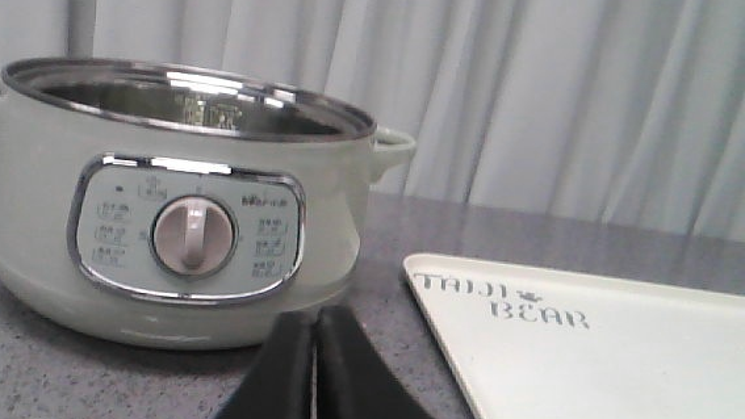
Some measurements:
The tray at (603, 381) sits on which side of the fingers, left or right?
Right.
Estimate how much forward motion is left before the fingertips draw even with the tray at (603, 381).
About 237 mm, forward only.
